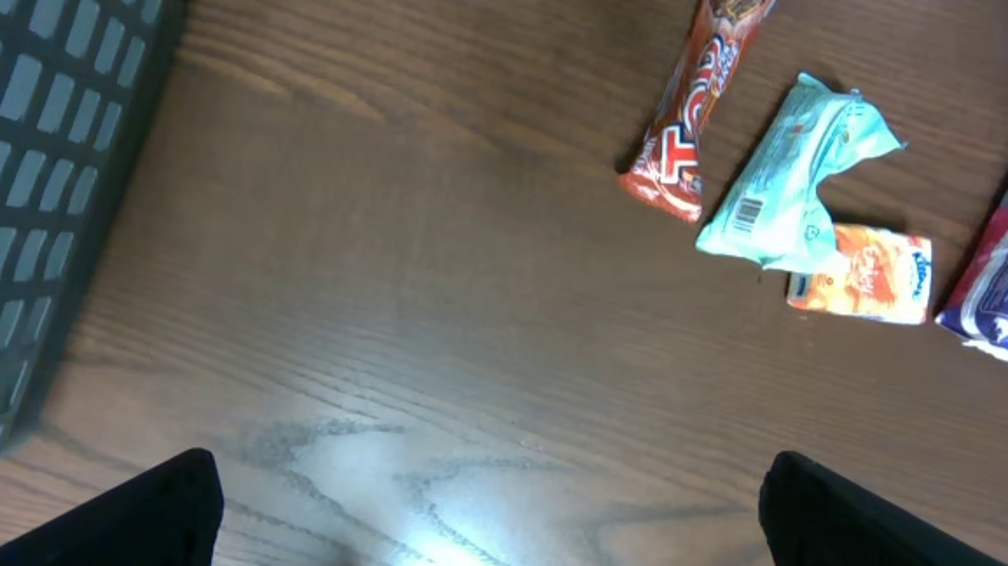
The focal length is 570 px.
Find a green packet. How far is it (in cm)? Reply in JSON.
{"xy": [767, 227], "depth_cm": 33.3}
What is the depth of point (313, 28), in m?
0.35
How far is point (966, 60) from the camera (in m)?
0.37
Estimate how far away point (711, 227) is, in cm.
35.0
